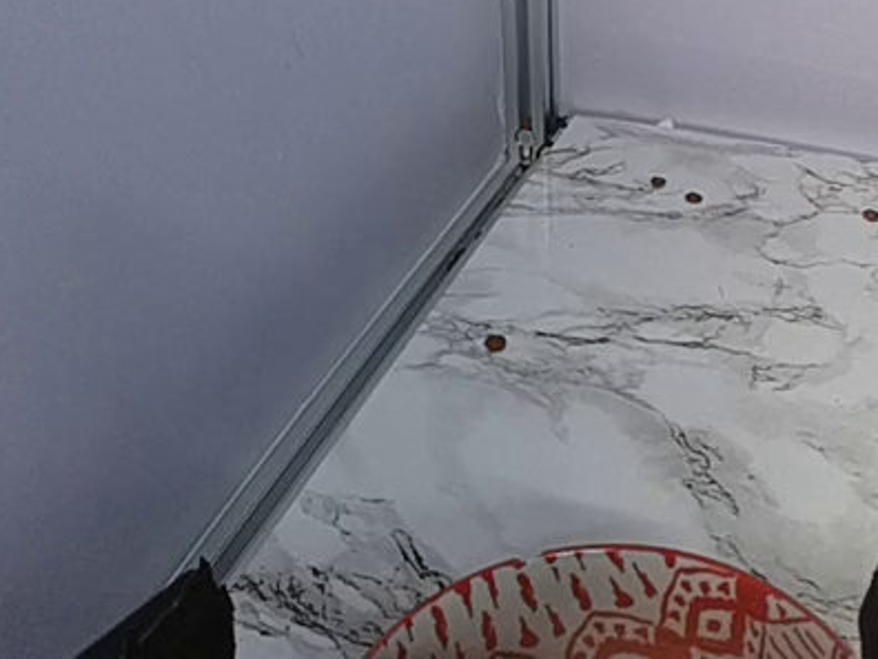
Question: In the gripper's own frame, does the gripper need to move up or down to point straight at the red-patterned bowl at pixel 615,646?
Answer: down

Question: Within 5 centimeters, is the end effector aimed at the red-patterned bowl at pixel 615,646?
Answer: no

